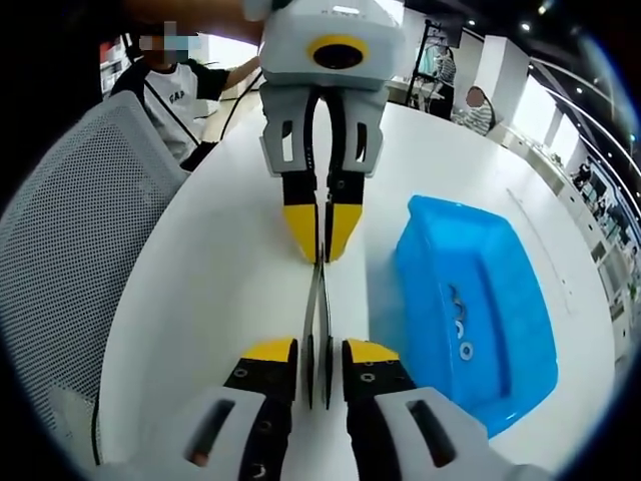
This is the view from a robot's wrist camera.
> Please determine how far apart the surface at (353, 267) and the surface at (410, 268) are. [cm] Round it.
4 cm
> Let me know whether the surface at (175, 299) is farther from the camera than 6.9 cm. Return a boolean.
true
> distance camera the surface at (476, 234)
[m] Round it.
0.16 m
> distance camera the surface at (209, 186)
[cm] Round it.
21 cm
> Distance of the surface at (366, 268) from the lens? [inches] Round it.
7 in
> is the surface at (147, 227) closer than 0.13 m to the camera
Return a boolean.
false
